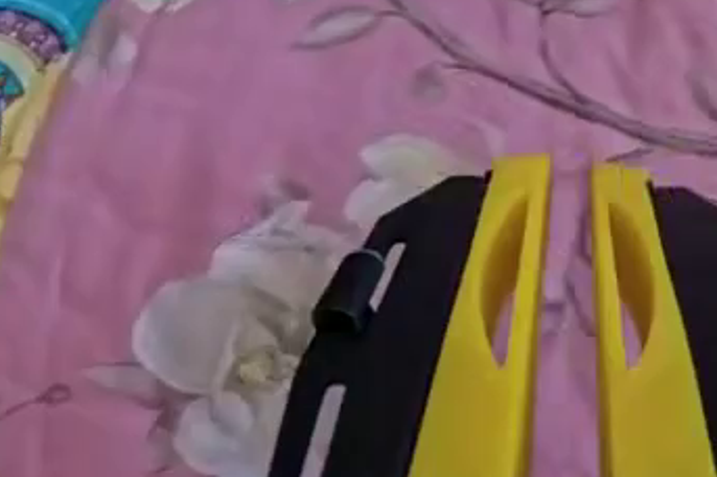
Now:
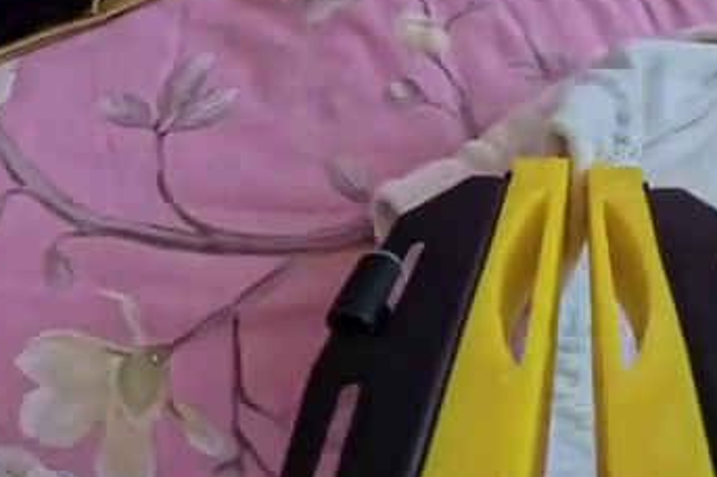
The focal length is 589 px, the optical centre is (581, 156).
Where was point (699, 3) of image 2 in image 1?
out of view
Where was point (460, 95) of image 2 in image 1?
out of view
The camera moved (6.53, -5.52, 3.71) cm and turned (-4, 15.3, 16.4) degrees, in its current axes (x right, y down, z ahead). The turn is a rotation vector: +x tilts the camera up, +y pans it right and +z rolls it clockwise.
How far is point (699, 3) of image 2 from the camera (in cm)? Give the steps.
Same point in image 1: out of view, so can't triangulate
Estimated depth ≈ 33.8 cm
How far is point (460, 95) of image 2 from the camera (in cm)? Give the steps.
Same point in image 1: out of view, so can't triangulate
Estimated depth ≈ 24.7 cm
